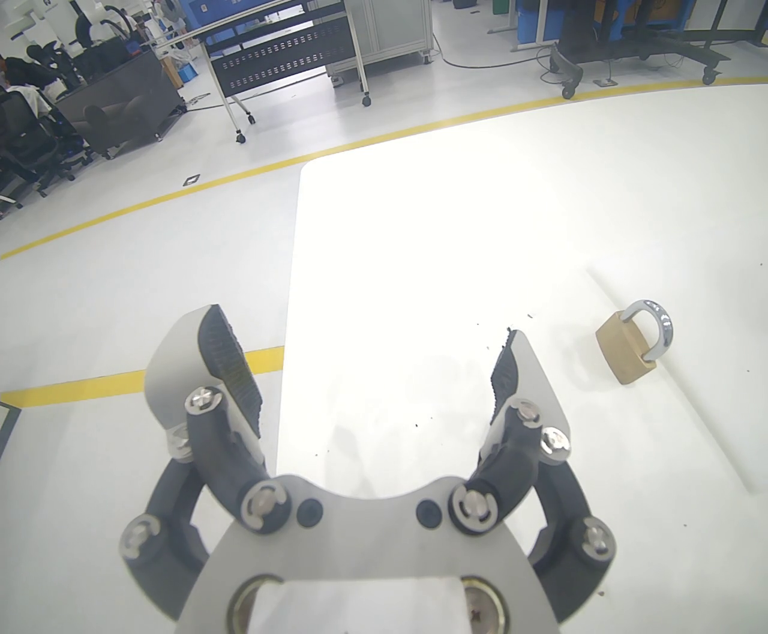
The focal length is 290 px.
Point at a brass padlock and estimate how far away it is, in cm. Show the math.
Location: (627, 353)
Endpoints: (621, 311), (655, 367)
Apparent span = √((655 - 621)² + (367 - 311)²) = 66 px
Real span ≈ 4.2 cm
Depth = focal length · real span / apparent span = 290 · 4.2 / 66 = 18.5 cm
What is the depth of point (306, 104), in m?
2.46
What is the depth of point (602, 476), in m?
0.18
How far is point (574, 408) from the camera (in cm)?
20.2
